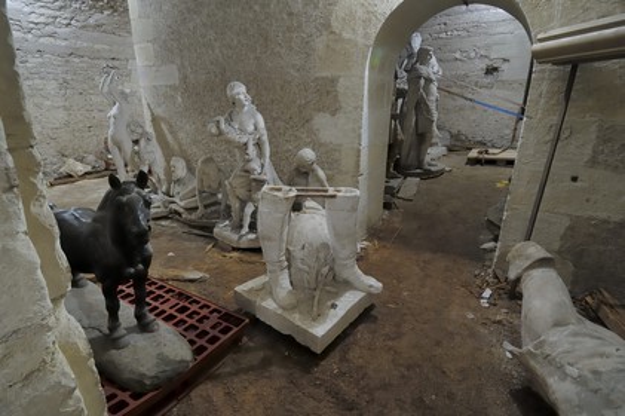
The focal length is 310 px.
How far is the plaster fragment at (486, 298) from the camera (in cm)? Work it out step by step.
Opposite edges: (488, 287), (483, 307)
Actual size ≈ 14.4 cm
Size in the image = sqrt((488 - 483)^2 + (307 - 287)^2) = 21 px
Depth = focal length * actual size / size in the image = 310 * 14.4 / 21 = 212.6 cm
